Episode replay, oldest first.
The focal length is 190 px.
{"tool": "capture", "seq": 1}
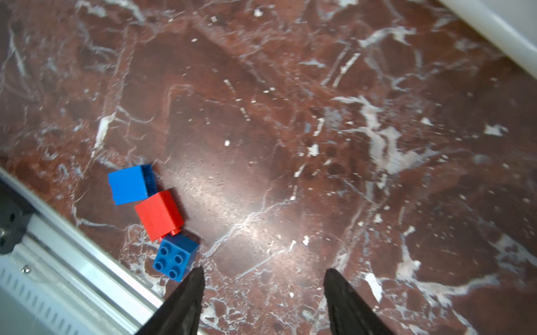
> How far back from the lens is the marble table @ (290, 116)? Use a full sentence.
Along the camera's viewing axis, the marble table @ (290, 116) is 6.9 inches out.
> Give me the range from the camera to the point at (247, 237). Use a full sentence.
The point at (247, 237) has a depth from the camera of 7.6 inches.
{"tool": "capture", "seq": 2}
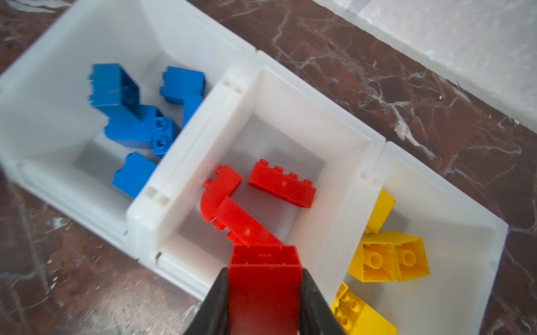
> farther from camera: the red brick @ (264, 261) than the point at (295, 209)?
no
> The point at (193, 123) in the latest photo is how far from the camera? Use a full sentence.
Looking through the camera, the point at (193, 123) in the latest photo is about 5.2 inches away.
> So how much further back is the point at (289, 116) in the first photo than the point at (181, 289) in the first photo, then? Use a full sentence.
The point at (289, 116) in the first photo is farther from the camera than the point at (181, 289) in the first photo by 3.9 inches.
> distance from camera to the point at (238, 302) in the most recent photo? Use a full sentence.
The camera is separated from the point at (238, 302) in the most recent photo by 3.2 inches.
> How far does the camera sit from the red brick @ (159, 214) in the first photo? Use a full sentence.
The depth of the red brick @ (159, 214) in the first photo is 7.4 inches.
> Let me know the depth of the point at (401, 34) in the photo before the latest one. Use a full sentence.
Along the camera's viewing axis, the point at (401, 34) in the photo before the latest one is 6.2 inches out.
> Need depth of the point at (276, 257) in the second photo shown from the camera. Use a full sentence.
The range from the camera to the point at (276, 257) in the second photo shown is 3.5 inches.
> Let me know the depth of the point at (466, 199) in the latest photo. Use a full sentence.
The depth at the point at (466, 199) in the latest photo is 5.9 inches.
